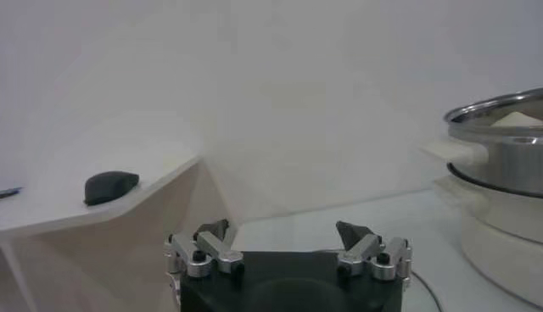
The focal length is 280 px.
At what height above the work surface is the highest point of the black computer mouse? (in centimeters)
25.1 cm

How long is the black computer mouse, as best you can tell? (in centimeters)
8.8 cm

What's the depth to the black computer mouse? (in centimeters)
43.9 cm

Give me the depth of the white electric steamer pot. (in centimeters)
31.0 cm

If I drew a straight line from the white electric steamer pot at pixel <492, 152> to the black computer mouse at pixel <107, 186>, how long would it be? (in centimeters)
52.7 cm

